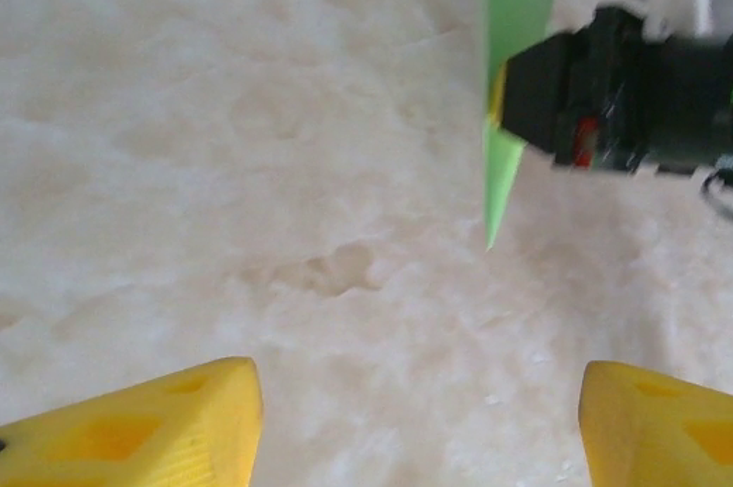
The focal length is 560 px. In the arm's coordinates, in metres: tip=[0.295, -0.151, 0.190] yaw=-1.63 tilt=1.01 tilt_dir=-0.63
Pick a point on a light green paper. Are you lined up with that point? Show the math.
Light green paper: pixel (518, 21)
Going straight down, the gripper lands at: (134, 380)
Offset right in the image ≈ 0.171 m
Offset up in the image ≈ 0.213 m
Image right, in the arm's axes = (cos(yaw), sin(yaw)) = (cos(-1.63), sin(-1.63)) = (-0.059, -0.998)
Image up, in the arm's axes = (-sin(yaw), cos(yaw)) = (0.998, -0.059)
Move = offset right × image right + offset up × image up = 0.171 × (-0.059, -0.998) + 0.213 × (0.998, -0.059) = (0.202, -0.183) m
New position = tip + move = (0.295, -0.151) + (0.202, -0.183) = (0.497, -0.334) m
Distance to move = √(0.202² + (-0.183)²) = 0.273 m
Lined up (within 0.02 m)? 0.273 ≥ 0.02, so no
